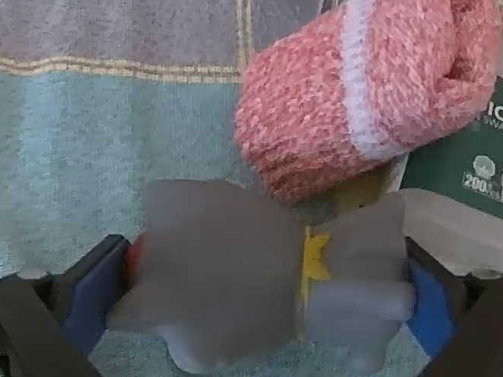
Would swinging the camera right bring the pink sock roll closer to the middle of the image? Answer: yes
To slide the pink sock roll toward the grey toy, which way should I push it, left or right, from the camera's view? Answer: left
